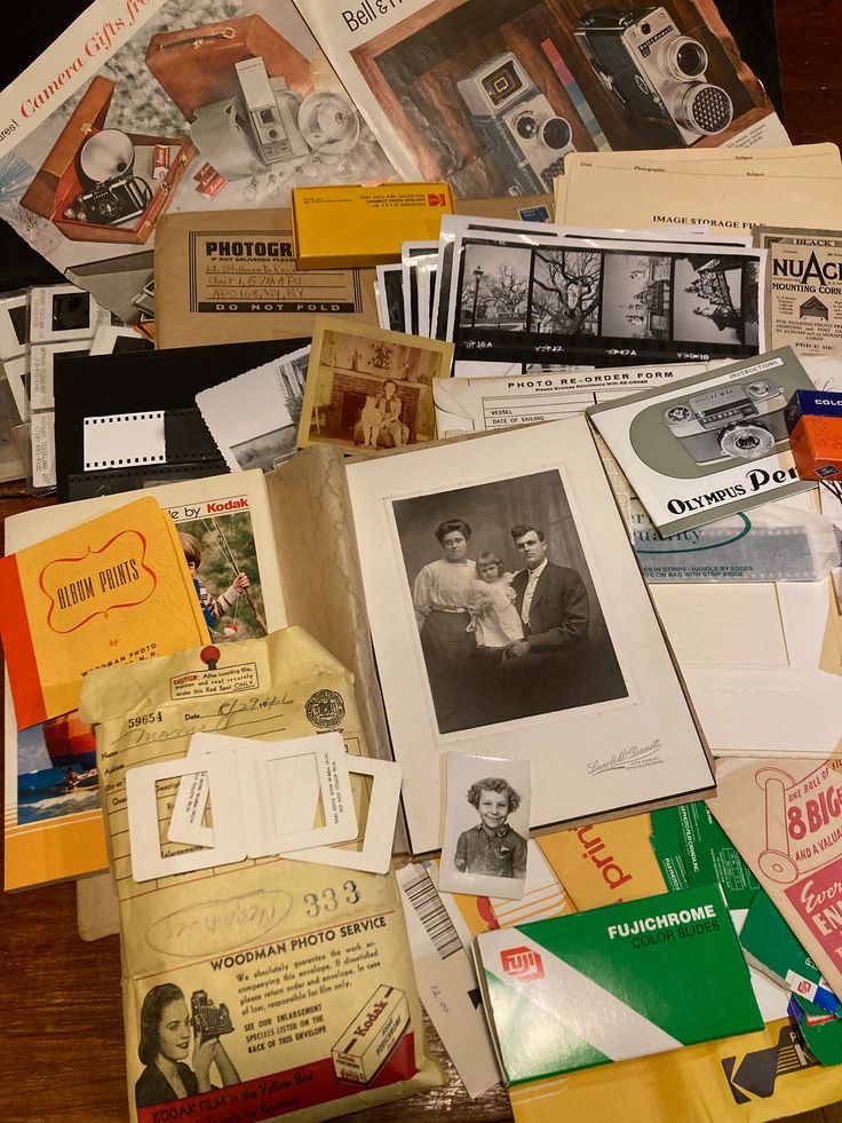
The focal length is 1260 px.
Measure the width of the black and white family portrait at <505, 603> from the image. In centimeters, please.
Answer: 8.8 cm
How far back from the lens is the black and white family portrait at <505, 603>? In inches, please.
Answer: 24.3 in
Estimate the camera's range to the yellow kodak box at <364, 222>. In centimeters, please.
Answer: 69.9 cm
